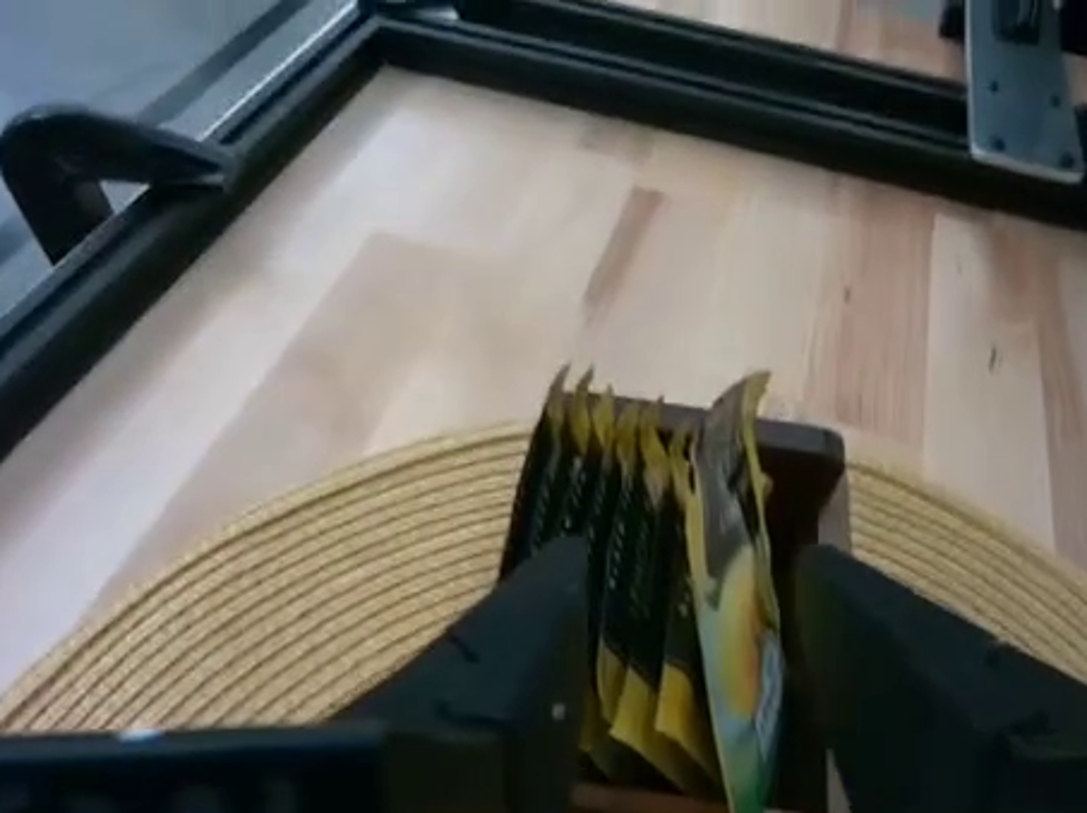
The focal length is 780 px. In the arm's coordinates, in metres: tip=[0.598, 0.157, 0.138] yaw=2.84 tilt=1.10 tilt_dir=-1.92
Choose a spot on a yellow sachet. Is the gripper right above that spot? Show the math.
Yellow sachet: at (728, 576)
Where the gripper would land: (681, 662)
Offset right in the picture ≈ 0.008 m
Offset up in the picture ≈ 0.014 m
Picture right, in the arm's axes = (cos(yaw), sin(yaw)) = (cos(2.84), sin(2.84)) = (-0.955, 0.297)
Picture up, in the arm's axes = (-sin(yaw), cos(yaw)) = (-0.297, -0.955)
Move = offset right * picture right + offset up * picture up = 0.008 * (-0.955, 0.297) + 0.014 * (-0.297, -0.955) = (-0.012, -0.011) m
New position = tip + move = (0.598, 0.157) + (-0.012, -0.011) = (0.586, 0.146) m
Length of the move = sqrt((-0.012)^2 + (-0.011)^2) = 0.016 m
Lined up (within 0.02 m)? 0.016 < 0.02, so yes
